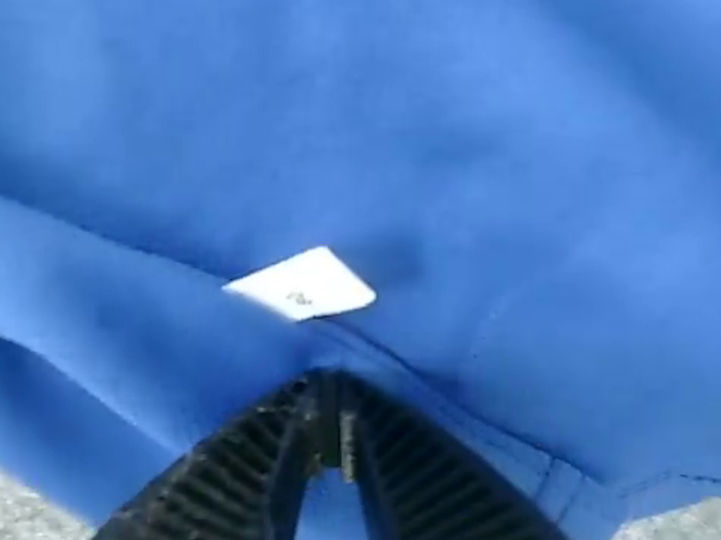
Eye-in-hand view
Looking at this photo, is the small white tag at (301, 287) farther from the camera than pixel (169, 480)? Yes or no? Yes.
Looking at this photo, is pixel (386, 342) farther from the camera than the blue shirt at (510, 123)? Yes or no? Yes.
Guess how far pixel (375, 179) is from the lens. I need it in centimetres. 11.6cm from the camera.
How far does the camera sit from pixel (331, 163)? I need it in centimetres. Around 11.6cm.
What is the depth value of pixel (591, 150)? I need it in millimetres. Maybe 108mm.
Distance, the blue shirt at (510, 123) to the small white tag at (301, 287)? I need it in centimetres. Best guess: 4.7cm.
